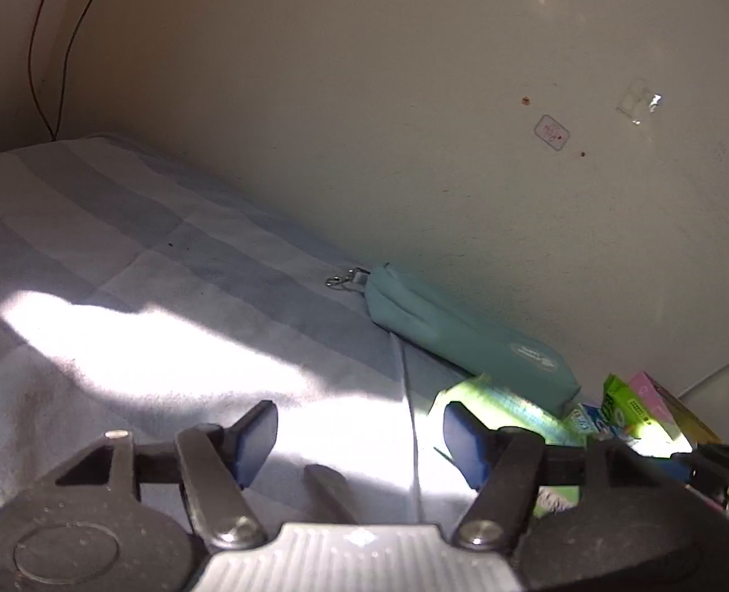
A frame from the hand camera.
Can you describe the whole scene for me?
A striped grey-blue sheet lies under a patch of bright sunlight, up against a plain wall with a few small stickers and marks on it. A teal pouch with a metal clip rests along the wall, and some colourful green, pink and blue packets are gathered at the right. The dark jaws of a gripper reach in from the bottom of the view.

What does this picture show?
It shows a gripper over a sunlit striped sheet, with a teal pouch and some bright packets lying beside a wall.

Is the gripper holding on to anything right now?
No, its jaws are open with nothing gripped between them.

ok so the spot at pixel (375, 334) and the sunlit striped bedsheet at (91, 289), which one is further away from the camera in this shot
the spot at pixel (375, 334)

